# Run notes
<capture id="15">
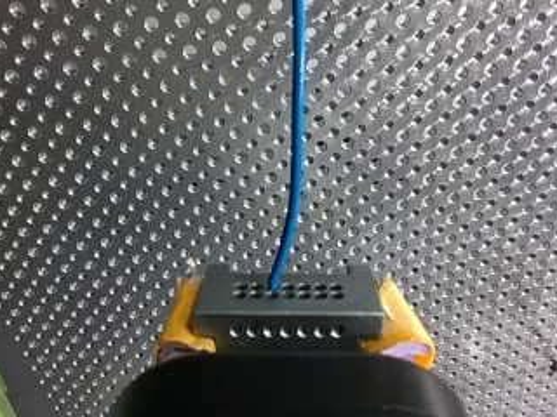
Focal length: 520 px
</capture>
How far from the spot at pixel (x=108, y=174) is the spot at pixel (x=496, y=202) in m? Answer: 0.305
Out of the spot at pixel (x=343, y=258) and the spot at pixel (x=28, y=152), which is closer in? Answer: spot at pixel (x=28, y=152)
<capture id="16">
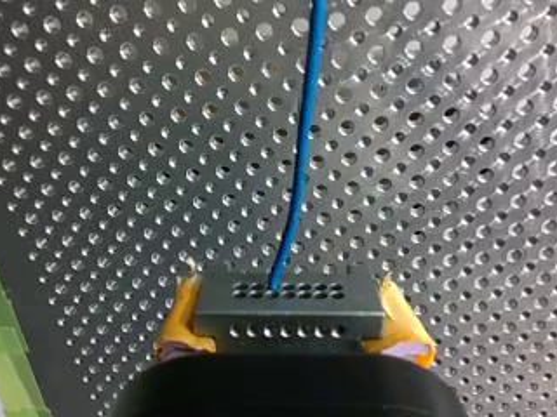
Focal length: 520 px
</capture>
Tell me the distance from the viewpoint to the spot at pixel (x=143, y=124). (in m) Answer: 0.326
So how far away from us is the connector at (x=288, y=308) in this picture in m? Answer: 0.113
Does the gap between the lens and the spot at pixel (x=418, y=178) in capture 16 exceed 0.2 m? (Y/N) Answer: Y
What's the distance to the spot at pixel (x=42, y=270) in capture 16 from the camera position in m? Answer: 0.385
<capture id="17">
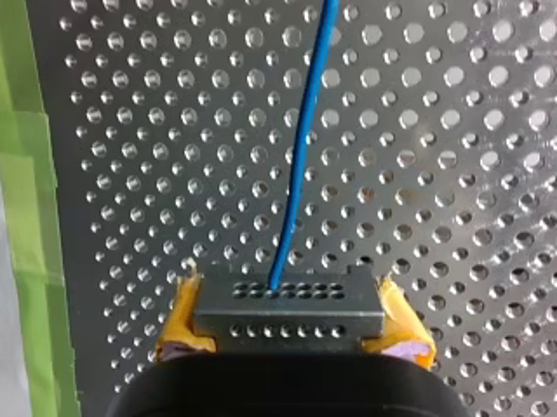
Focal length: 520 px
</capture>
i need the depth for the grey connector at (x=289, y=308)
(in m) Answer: 0.112
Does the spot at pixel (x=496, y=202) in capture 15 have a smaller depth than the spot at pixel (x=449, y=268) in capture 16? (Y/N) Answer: N
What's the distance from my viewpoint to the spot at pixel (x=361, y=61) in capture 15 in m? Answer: 0.357
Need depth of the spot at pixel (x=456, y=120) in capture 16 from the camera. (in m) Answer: 0.307
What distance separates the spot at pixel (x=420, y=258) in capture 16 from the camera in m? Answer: 0.354
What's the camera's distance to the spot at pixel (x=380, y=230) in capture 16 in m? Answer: 0.345
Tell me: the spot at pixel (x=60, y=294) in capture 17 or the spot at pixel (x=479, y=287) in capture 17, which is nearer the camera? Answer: spot at pixel (x=479, y=287) in capture 17
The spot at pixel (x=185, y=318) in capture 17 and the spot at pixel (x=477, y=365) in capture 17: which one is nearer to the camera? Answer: spot at pixel (x=185, y=318) in capture 17
